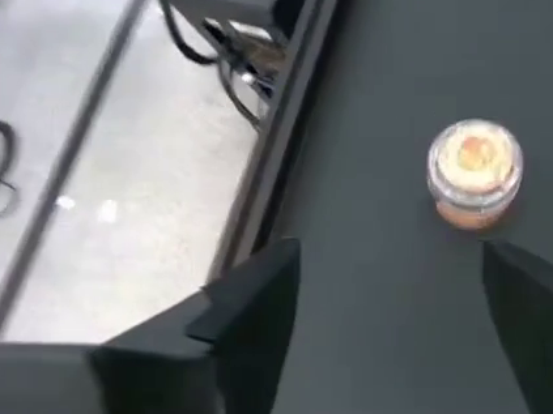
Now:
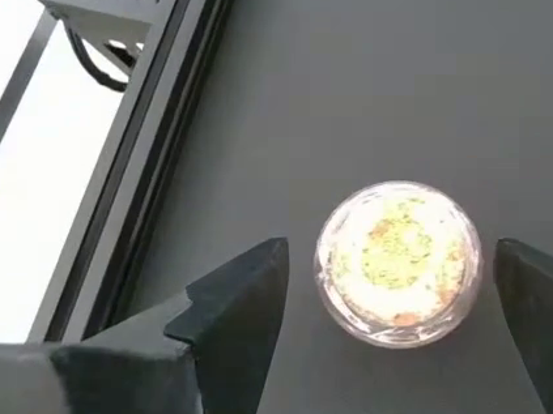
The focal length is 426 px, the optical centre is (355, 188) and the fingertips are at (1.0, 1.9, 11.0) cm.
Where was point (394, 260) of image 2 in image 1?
[474, 158]
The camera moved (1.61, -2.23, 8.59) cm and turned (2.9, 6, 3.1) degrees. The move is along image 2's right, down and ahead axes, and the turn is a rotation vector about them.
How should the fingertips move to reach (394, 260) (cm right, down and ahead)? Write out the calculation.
Same point in image 1: (474, 158)
Lens distortion: small
Without the rotation = (474, 158) rotated by (-2.9, -6, -3.1) degrees = (426, 175)
Shift in y = 175 - 260 = -85 px
Pixels from centre = 175 - 188 = -13 px
Depth = (focal length * move down - pixels from centre * move ahead) / shift = (426 * (-2.23) - (-13) * 8.59) / (-85) = (-949.98 - (-111.67)) / (-85) = -838.31 / (-85) = 9.9 cm
Right of the camera = (x - centre x) * depth / focal length = (394 - 355) * 9.9 / 426 = 0.9 cm
Down from the camera = (y - centre y) * depth / focal length = (260 - 188) * 9.9 / 426 = 1.7 cm
Offset = (right, down, depth) - fingertips = (0.9, 1.7, 9.9) - (1.0, 1.9, 11.0) = (-0.1, -0.2, -1.1) cm
Between the fingers? yes
